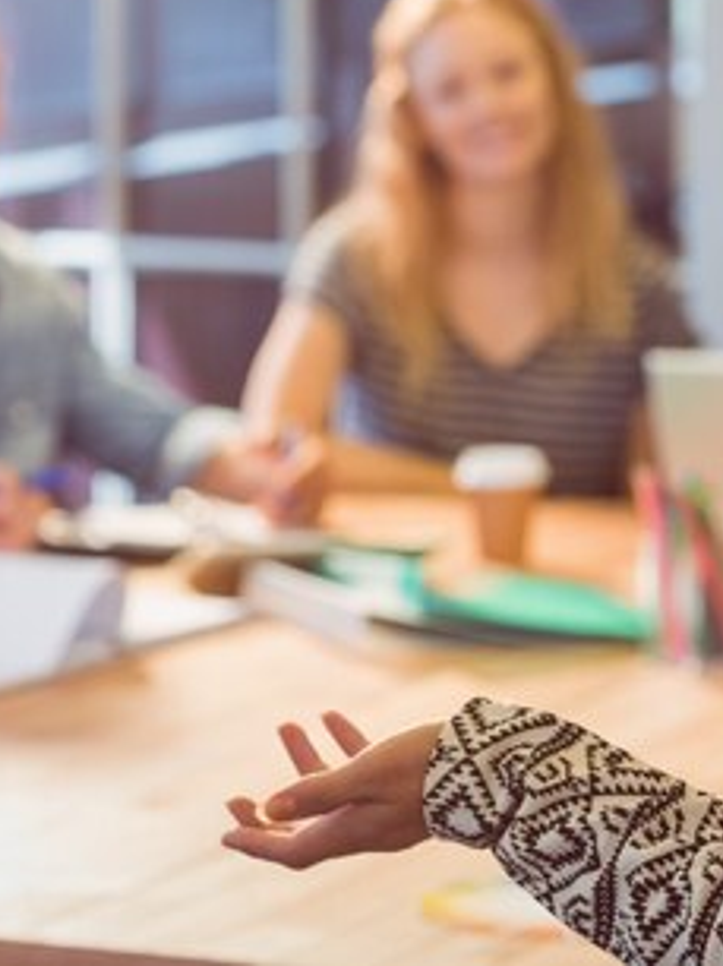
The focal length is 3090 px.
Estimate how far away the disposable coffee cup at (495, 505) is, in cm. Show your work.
Edges: (502, 443), (502, 566)
Physical size: about 13.1 cm
Size in pixels = 566 - 443 = 123 px
Distance from the camera = focal length * physical size / size in pixels = 3090 * 13.1 / 123 = 329.1 cm
